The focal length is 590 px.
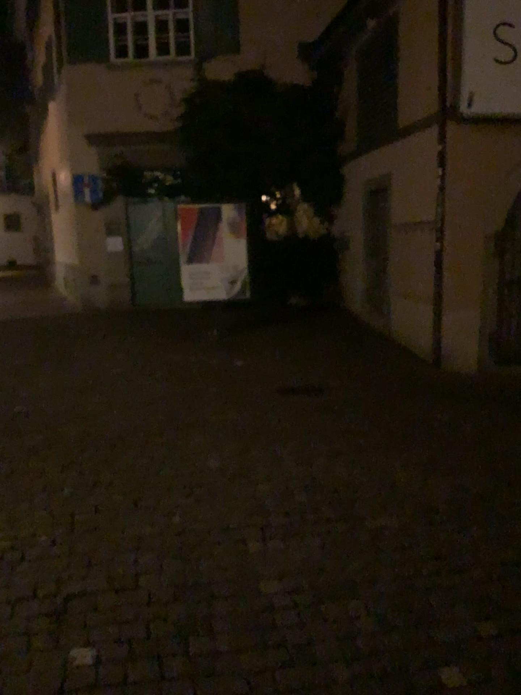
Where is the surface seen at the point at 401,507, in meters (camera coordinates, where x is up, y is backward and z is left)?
(-0.96, -3.37, -0.82)

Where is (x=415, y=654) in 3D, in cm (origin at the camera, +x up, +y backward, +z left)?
(-117, -219, -58)

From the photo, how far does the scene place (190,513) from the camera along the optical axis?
322cm

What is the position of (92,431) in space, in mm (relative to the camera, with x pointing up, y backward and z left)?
(-704, -4504, 1282)

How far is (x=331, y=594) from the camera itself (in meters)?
2.54

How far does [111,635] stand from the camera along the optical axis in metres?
2.22

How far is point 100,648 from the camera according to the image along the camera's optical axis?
2.15 meters

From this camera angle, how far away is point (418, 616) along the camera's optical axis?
7.92 ft

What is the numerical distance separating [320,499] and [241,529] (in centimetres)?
59

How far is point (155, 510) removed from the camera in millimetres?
3234

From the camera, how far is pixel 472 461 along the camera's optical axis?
13.4ft

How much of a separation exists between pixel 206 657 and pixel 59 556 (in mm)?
966

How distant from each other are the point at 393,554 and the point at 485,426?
7.58 ft

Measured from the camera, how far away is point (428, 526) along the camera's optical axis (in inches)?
124

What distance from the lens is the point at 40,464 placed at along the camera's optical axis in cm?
387

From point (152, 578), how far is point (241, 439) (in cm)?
188

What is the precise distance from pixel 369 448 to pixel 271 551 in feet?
5.40
